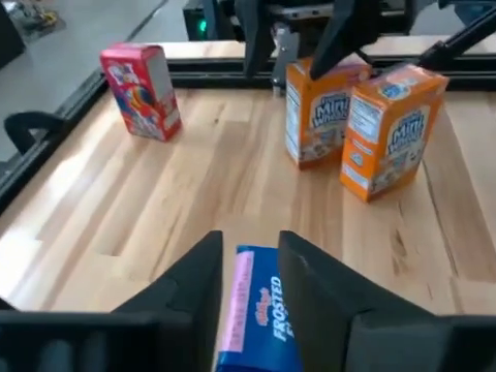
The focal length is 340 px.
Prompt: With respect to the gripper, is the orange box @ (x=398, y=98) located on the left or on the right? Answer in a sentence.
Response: The answer is right.

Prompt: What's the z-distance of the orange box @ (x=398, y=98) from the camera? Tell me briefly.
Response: Maybe 278 mm.

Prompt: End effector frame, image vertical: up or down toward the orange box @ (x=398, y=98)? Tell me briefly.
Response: Up.

